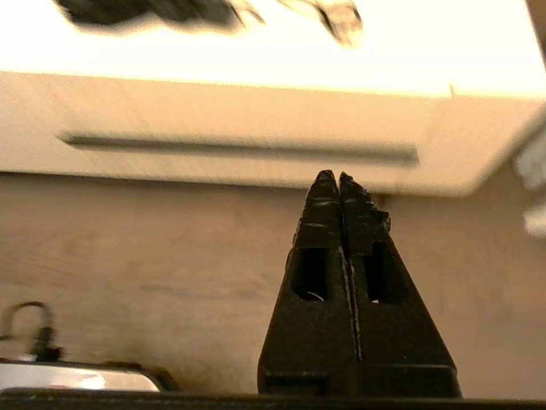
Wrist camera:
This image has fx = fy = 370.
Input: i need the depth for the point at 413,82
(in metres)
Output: 0.466 m
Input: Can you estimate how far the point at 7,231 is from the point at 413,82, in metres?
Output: 0.929 m
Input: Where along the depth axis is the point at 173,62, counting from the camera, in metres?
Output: 0.495 m
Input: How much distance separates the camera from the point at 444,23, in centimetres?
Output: 48.2 cm
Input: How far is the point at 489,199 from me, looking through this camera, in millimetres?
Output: 805 mm
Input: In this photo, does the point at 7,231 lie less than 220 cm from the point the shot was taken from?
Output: Yep
